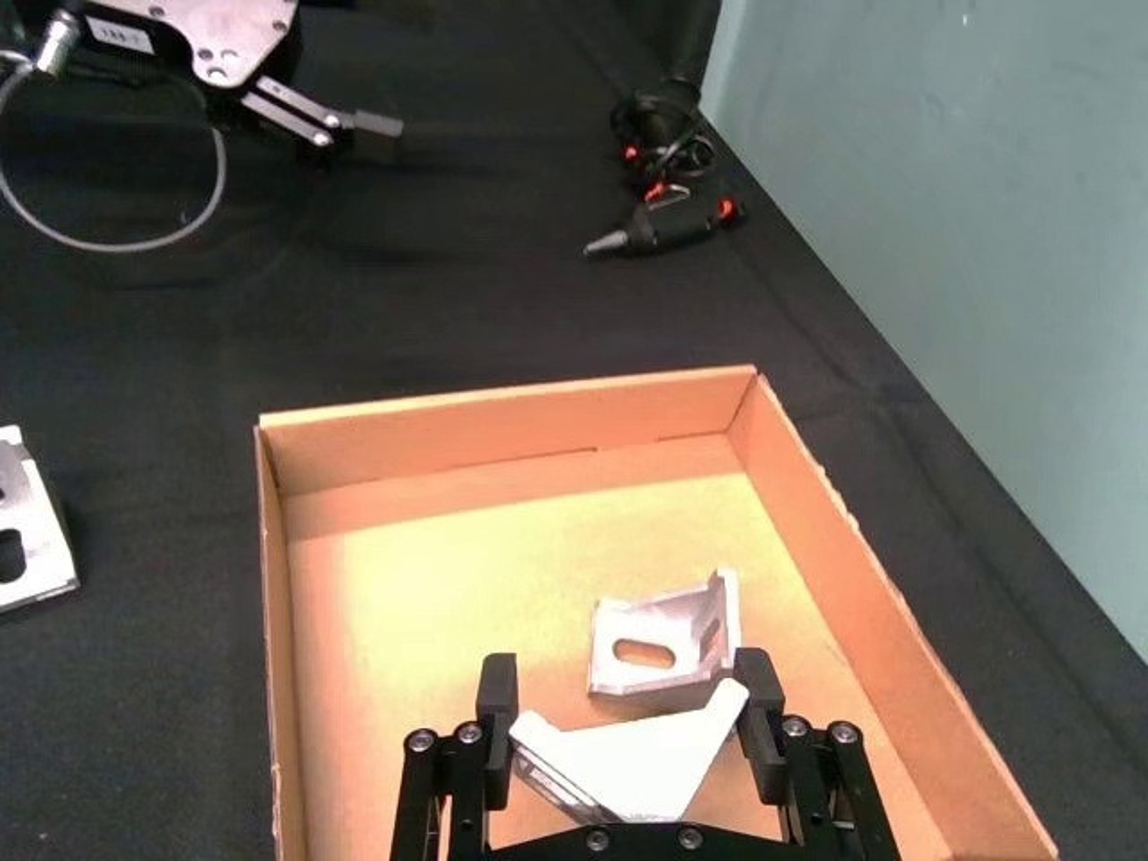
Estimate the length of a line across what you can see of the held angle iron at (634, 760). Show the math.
Actual span ≈ 4.1 cm
Edge pixels: (524, 779), (724, 746)
Span in pixels = √((724 − 524)² + (779 − 746)²) = 203 px
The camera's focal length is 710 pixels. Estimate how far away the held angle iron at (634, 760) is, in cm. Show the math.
Distance from the camera = focal length × actual span / span in pixels = 710 × 4.1 / 203 = 14.3 cm
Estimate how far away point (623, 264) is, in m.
0.41
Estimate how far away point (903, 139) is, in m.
0.71
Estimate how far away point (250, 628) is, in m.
0.24
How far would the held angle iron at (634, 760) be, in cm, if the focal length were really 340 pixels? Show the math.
Distance from the camera = focal length × actual span / span in pixels = 340 × 4.1 / 203 = 6.9 cm
